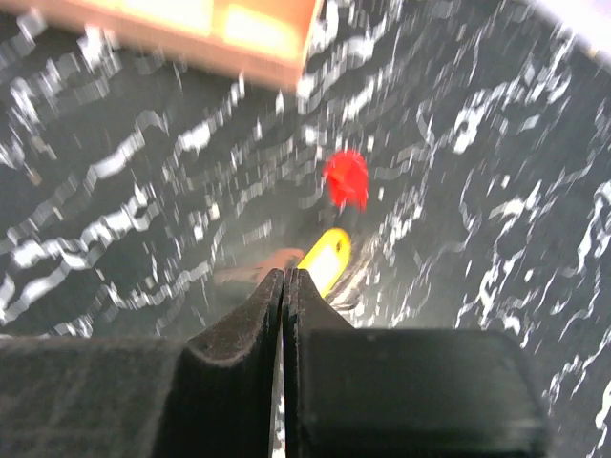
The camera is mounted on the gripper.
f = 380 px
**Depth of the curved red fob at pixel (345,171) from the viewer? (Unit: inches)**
About 13.2 inches.

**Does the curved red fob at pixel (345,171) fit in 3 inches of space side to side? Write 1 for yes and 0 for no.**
1

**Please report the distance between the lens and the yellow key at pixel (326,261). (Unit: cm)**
About 17.3 centimetres.

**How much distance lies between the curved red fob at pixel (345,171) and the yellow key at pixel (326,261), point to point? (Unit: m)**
About 0.177 metres.

